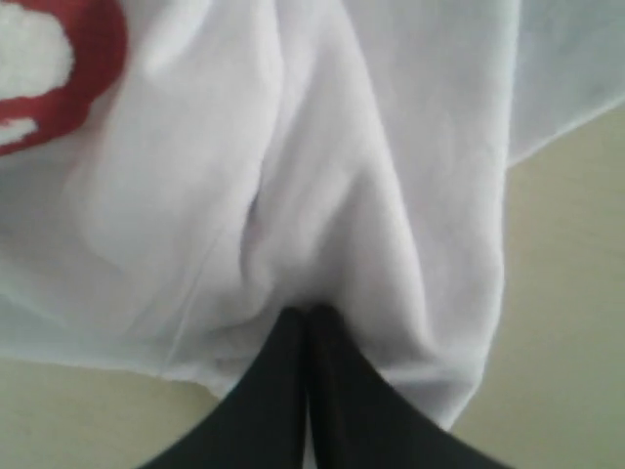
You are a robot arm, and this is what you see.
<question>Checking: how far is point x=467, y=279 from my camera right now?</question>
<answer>It's roughly 12 centimeters from the lens.</answer>
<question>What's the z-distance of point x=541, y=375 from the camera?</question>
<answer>Roughly 12 centimeters.</answer>
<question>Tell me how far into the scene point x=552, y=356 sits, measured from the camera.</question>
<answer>Maybe 12 centimeters.</answer>
